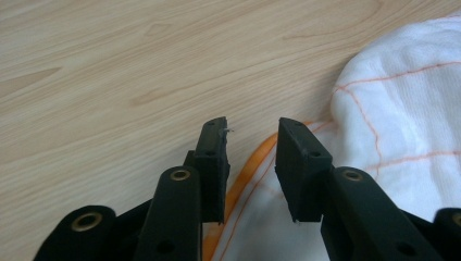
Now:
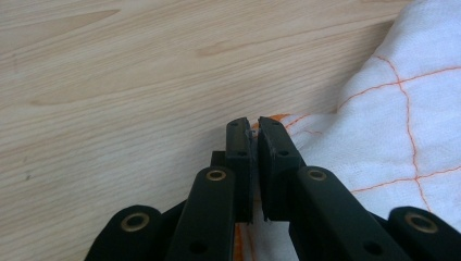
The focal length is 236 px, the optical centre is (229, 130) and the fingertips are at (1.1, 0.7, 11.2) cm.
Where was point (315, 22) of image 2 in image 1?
[241, 62]
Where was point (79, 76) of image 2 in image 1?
[19, 136]
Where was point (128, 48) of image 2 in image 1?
[67, 104]
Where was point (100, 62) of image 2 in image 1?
[40, 120]
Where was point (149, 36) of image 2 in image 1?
[87, 90]
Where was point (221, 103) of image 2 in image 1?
[151, 149]
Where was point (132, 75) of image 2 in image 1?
[69, 130]
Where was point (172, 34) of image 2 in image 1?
[109, 86]
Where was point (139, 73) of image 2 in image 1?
[76, 127]
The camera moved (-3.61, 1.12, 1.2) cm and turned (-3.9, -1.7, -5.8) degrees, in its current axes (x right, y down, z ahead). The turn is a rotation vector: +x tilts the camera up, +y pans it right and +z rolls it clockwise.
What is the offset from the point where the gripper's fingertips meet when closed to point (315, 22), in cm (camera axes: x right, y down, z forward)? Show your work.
Match in image 1: (241, 62)
Lens distortion: small
Without the rotation = (241, 62) rotated by (3.9, 1.7, 5.8) degrees = (256, 46)
Parallax in x = 256 - 315 = -59 px
Pixels from centre = 256 - 229 = 27 px
Depth = (focal length · move right - pixels from centre · move ahead) / parallax = (236 · (-3.61) - 27 · 1.2) / (-59) = (-851.96 - 32.4) / (-59) = -884.36 / (-59) = 15.0 cm
Right of the camera = (x - centre x) · depth / focal length = (315 - 229) · 15.0 / 236 = 5.5 cm
Down from the camera = (y - centre y) · depth / focal length = (22 - 130) · 15.0 / 236 = -6.9 cm
From the fingertips = (right, down, depth) - fingertips = (5.5, -6.9, 15.0) - (1.1, 0.7, 11.2) = (4.4, -7.6, 3.8) cm
Between the fingers? no
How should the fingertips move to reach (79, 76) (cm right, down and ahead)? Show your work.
Match in image 1: (19, 136)
Lens distortion: small
Without the rotation = (19, 136) rotated by (3.9, 1.7, 5.8) degrees = (32, 100)
Parallax in x = 32 - 79 = -47 px
Pixels from centre = 32 - 229 = -197 px
Depth = (focal length · move right - pixels from centre · move ahead) / parallax = (236 · (-3.61) - (-197) · 1.2) / (-47) = (-851.96 - (-236.4)) / (-47) = -615.56 / (-47) = 13.1 cm
Right of the camera = (x - centre x) · depth / focal length = (79 - 229) · 13.1 / 236 = -8.3 cm
Down from the camera = (y - centre y) · depth / focal length = (76 - 130) · 13.1 / 236 = -3.0 cm
From the fingertips = (right, down, depth) - fingertips = (-8.3, -3.0, 13.1) - (1.1, 0.7, 11.2) = (-9.4, -3.7, 1.9) cm
Between the fingers? no
